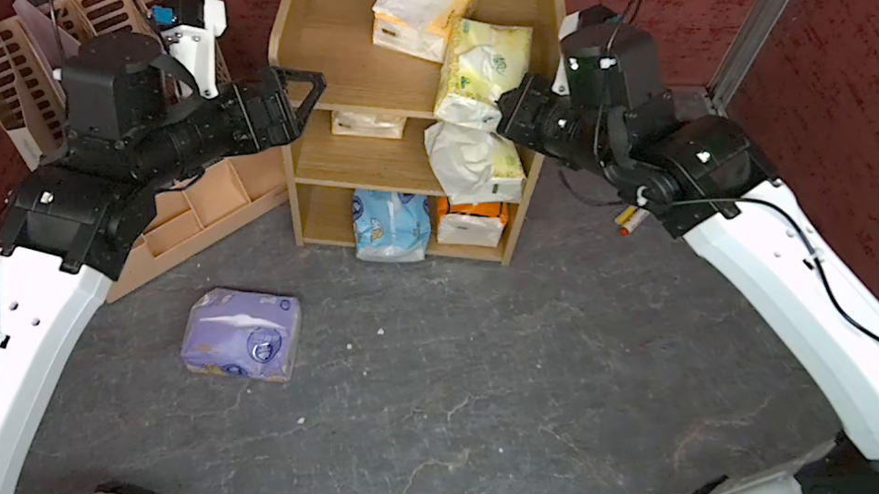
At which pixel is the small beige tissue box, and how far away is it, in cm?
(345, 125), 91.8 cm
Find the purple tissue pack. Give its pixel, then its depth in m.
(249, 333), 0.863 m
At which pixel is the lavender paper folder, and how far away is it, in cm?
(54, 43), 95.0 cm
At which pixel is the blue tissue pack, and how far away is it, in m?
(388, 226), 0.969 m
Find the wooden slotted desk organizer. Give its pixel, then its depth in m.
(181, 210), 0.982 m
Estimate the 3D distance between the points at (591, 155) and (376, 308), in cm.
49.9
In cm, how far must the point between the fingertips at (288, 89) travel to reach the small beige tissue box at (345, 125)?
26.1
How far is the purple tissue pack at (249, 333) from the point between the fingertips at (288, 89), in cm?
36.6
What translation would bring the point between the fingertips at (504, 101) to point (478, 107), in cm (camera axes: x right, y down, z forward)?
-2.8, 0.7, -0.2
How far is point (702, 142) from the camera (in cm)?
48.0
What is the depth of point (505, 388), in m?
0.889
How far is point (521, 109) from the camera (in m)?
0.618
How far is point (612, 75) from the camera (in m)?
0.501
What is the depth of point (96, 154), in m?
0.486
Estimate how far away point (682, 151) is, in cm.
47.4
